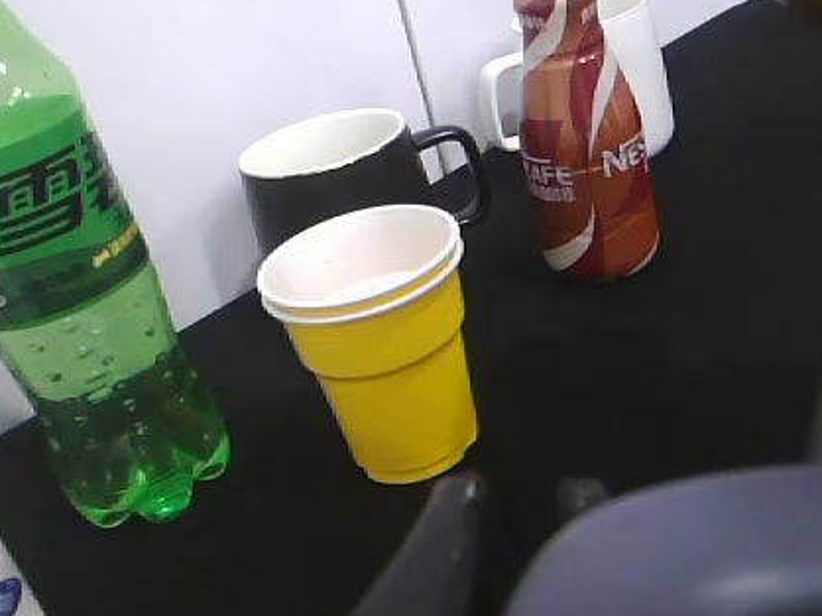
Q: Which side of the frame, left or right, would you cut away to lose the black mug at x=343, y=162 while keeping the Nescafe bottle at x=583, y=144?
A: left
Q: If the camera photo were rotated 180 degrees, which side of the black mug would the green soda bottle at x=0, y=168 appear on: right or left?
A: right
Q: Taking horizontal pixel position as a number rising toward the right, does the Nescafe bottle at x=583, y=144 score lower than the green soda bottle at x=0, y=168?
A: no
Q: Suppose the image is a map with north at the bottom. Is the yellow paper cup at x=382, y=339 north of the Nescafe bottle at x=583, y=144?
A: yes
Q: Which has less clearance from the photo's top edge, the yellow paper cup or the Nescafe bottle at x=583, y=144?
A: the Nescafe bottle
